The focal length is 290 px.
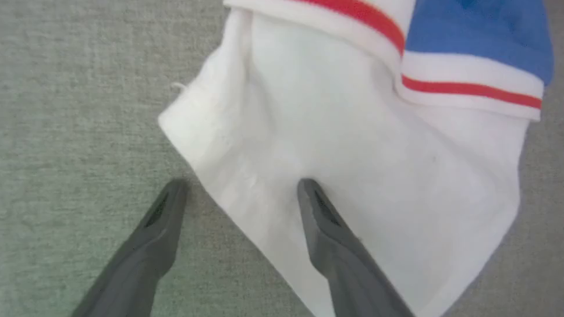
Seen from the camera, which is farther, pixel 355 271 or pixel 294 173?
pixel 294 173

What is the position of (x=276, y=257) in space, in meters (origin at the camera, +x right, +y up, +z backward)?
(-0.002, -0.035, -0.103)

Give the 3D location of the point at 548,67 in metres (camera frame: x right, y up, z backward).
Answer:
(0.107, 0.037, -0.120)

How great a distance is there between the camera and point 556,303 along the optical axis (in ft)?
0.504

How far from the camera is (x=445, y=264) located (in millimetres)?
115

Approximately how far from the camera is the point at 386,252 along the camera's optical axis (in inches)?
4.32

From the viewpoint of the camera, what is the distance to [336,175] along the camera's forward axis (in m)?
0.100

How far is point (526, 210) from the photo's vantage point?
14.0 centimetres

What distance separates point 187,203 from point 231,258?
0.98 inches

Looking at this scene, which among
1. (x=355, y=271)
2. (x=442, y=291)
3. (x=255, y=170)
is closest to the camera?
(x=355, y=271)

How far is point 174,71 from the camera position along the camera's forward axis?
91 millimetres

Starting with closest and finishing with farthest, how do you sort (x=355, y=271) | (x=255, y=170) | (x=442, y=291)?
1. (x=355, y=271)
2. (x=255, y=170)
3. (x=442, y=291)

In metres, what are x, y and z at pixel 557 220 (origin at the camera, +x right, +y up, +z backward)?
(0.133, -0.030, -0.147)

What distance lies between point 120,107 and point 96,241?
0.044 meters

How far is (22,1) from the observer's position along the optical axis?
7.8cm

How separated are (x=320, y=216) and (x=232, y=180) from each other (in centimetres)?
3.0

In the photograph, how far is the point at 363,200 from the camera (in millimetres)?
103

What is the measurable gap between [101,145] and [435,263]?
125 millimetres

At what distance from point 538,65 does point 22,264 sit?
0.650ft

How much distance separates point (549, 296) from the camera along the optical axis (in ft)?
0.496

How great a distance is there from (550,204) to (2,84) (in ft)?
0.746

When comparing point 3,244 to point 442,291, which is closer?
point 3,244

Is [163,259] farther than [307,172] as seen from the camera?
No
